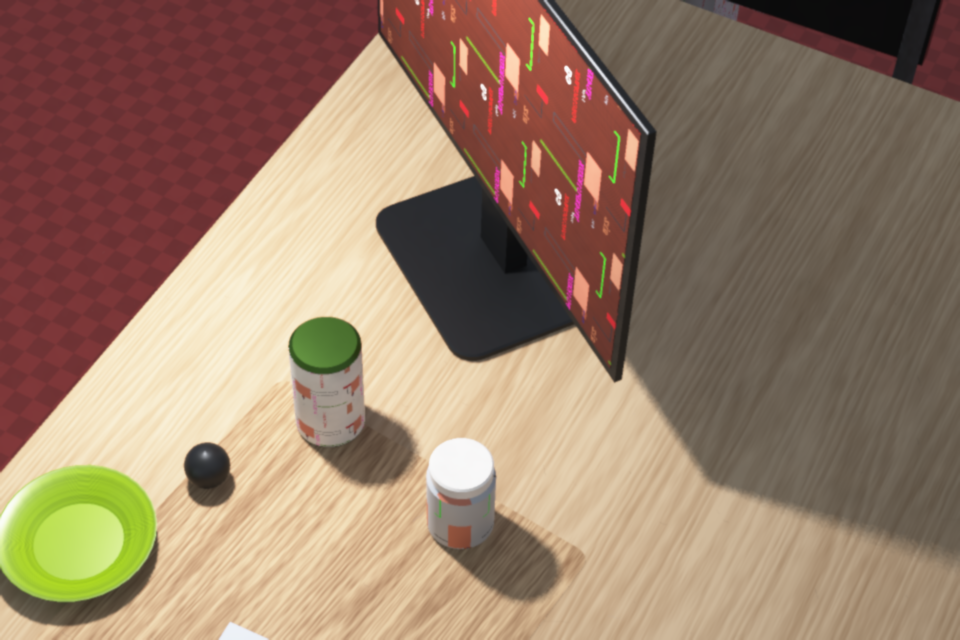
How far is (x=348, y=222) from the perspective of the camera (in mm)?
1851

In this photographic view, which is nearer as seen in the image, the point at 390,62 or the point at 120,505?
the point at 120,505

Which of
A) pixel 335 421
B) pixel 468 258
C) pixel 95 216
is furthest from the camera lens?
pixel 95 216

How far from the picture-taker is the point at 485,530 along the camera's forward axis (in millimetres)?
1592

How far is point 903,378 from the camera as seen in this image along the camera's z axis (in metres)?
1.738

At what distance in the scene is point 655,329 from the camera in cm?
177.0

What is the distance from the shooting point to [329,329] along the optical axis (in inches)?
63.18

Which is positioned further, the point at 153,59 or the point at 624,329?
the point at 153,59

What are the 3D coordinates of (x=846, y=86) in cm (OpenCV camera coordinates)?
(41.2, -26.2, 199.6)

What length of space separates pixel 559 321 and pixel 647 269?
12.2cm

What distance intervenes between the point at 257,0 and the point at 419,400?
173.8 cm

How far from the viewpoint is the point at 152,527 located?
62.53 inches

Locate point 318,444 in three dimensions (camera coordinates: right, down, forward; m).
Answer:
(-0.151, 0.117, 1.666)

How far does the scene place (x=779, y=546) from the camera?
63.57 inches

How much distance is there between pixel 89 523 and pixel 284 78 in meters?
1.656

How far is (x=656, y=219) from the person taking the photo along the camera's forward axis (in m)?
1.863

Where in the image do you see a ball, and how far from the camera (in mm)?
[207,465], 1609 mm

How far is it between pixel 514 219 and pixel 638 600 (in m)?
0.377

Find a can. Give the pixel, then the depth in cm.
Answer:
(327, 381), 158.7 cm
